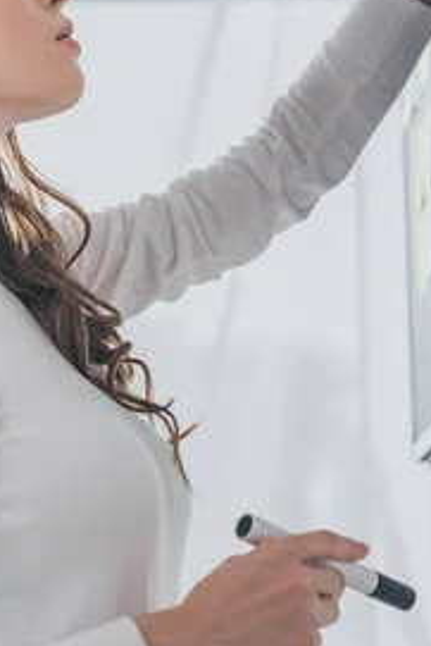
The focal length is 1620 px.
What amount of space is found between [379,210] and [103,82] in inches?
19.8

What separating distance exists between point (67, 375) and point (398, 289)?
1225 millimetres

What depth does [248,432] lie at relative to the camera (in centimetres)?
251

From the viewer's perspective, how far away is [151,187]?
2.56 metres

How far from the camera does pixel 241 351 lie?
8.31 feet

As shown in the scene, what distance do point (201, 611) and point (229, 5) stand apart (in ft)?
6.02

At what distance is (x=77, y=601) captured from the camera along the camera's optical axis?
0.97 m

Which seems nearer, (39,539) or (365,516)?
(39,539)

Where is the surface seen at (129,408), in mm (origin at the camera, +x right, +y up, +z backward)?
(-60, -60, -1137)

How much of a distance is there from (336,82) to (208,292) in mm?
1208

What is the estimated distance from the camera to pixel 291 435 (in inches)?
98.7

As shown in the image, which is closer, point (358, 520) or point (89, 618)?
point (89, 618)

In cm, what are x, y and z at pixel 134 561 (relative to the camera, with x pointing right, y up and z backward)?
(-5, -14, -100)

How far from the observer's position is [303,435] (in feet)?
8.22

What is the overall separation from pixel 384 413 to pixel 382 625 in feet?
1.00

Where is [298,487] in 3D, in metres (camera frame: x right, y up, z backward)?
(0.13, -0.25, -2.49)

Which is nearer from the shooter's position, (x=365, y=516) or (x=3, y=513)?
(x=3, y=513)

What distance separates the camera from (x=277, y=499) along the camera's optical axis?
2494 millimetres

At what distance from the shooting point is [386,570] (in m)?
2.31

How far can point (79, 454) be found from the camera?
974 millimetres

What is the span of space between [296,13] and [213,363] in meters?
0.58
